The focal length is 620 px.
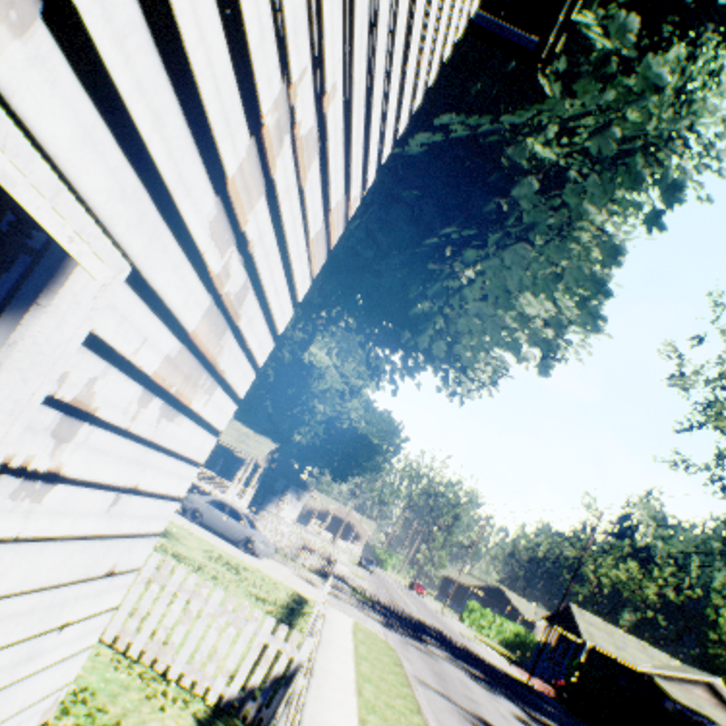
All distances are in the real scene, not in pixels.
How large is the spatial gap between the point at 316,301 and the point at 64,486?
480 inches

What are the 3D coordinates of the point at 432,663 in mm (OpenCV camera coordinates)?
(2962, 12689, 25438)

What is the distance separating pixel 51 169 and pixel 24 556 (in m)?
1.45

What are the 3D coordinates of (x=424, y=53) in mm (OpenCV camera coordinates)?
(397, -1942, 3997)

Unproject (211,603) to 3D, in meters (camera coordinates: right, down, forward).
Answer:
(-2.29, 3.67, 9.33)

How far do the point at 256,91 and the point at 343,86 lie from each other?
0.88 meters

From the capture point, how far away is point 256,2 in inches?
74.7

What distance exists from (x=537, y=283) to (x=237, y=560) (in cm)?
1844

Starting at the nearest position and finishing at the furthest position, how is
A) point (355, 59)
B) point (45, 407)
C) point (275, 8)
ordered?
point (45, 407), point (275, 8), point (355, 59)

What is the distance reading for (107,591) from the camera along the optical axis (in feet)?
10.8

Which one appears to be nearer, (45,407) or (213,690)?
(45,407)

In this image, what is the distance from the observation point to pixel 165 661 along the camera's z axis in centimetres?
911

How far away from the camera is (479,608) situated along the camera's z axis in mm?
68917

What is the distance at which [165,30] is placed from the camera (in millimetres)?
1574

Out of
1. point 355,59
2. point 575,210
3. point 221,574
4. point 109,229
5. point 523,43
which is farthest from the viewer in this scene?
point 221,574

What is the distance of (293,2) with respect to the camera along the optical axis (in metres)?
2.11

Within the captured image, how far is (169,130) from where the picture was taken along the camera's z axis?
5.88 feet

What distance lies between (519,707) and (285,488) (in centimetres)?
4174

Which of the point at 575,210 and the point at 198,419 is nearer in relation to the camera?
the point at 198,419

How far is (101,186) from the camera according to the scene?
5.35ft

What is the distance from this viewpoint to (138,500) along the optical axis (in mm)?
3046

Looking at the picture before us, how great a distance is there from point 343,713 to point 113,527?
1069 centimetres

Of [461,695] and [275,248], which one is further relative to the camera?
[461,695]
